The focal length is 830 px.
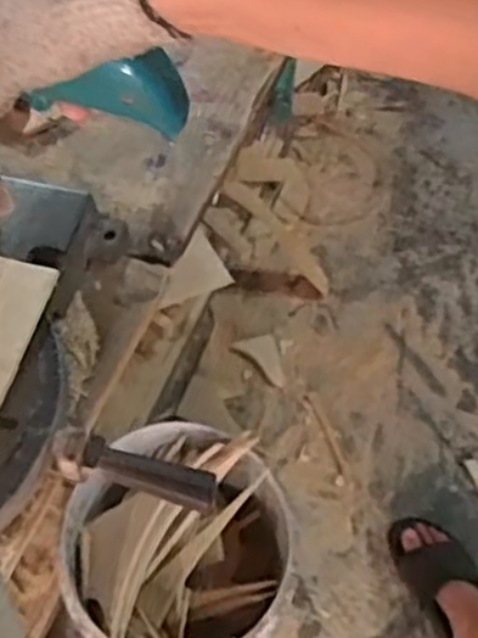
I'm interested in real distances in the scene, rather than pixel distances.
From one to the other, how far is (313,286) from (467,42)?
125.6cm

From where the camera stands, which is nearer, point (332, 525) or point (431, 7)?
point (431, 7)

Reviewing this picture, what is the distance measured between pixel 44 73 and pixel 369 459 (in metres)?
1.181

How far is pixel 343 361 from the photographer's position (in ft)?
4.972

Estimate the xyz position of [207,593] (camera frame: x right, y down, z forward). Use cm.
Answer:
(-4.4, 33.6, 113.3)

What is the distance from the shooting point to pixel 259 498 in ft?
3.842

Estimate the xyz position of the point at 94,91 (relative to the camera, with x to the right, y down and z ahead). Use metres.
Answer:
(-0.069, -0.108, 0.380)

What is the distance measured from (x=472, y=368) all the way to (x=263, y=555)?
1.737 feet

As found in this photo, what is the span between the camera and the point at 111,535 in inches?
44.26

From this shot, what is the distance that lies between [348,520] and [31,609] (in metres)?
0.508

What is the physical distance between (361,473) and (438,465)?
12.1 centimetres

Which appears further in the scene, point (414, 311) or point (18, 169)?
point (414, 311)

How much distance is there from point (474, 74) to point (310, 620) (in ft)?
3.724

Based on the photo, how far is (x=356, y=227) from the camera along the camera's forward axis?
1628 millimetres

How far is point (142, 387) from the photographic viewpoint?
131.0 cm

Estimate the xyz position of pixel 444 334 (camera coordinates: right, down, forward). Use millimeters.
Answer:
(361, 18, 1531)

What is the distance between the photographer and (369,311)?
155.6cm

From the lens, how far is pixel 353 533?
138.8cm

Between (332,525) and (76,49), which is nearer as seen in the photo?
(76,49)

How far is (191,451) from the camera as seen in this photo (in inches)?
46.23

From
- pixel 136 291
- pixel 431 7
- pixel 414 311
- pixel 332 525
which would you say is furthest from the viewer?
pixel 414 311

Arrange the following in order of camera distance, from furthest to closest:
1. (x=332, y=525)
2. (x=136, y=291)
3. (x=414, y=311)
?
(x=414, y=311)
(x=332, y=525)
(x=136, y=291)

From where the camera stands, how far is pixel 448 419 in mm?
1465
